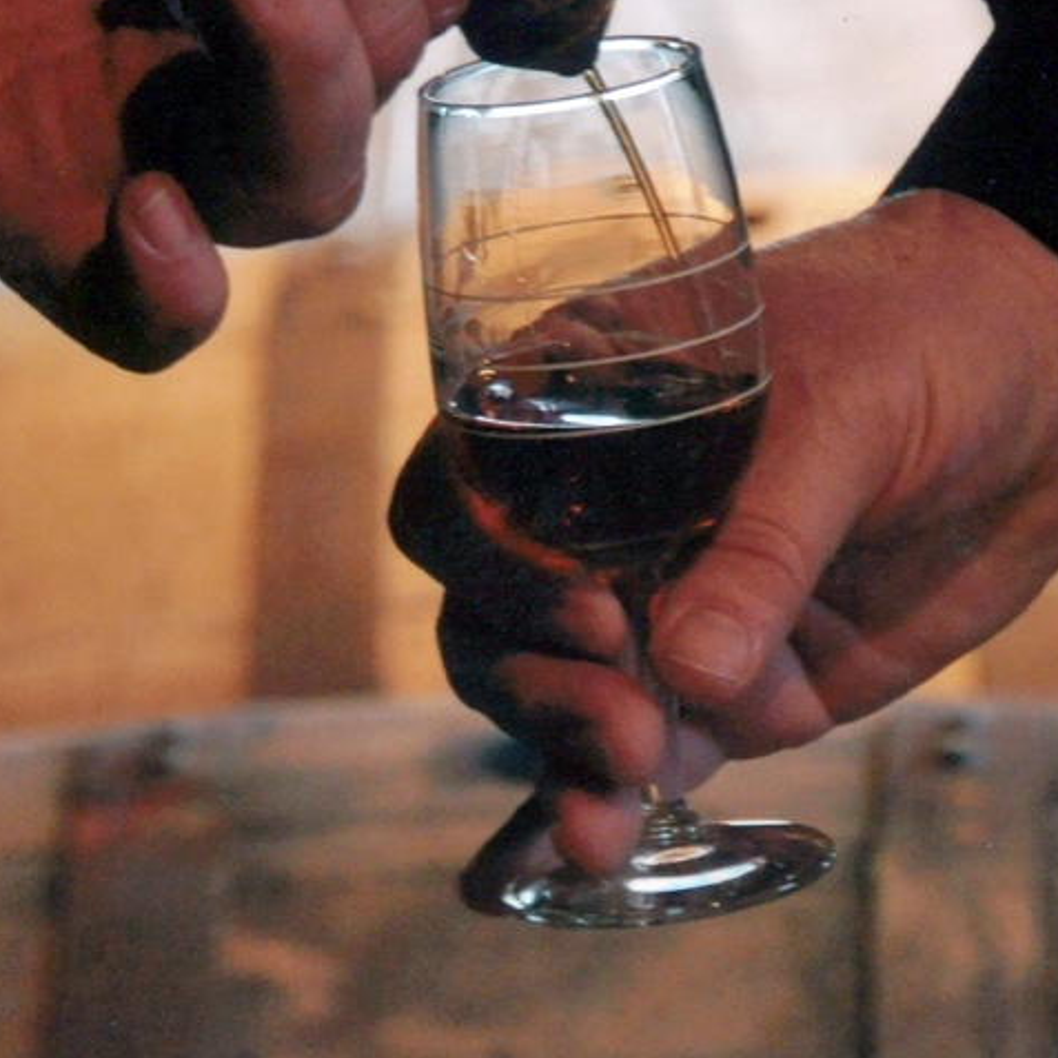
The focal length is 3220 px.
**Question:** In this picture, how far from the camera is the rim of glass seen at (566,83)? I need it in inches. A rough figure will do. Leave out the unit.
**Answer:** 22

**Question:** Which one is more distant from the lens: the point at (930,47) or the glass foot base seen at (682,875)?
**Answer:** point at (930,47)

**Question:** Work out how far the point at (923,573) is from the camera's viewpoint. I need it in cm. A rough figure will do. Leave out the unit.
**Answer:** 65

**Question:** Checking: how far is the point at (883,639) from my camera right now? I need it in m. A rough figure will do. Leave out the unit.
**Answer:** 0.65

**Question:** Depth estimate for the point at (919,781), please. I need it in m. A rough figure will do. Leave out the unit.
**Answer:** 0.70

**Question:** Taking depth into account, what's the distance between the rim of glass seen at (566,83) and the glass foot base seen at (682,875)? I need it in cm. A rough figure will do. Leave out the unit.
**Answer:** 14

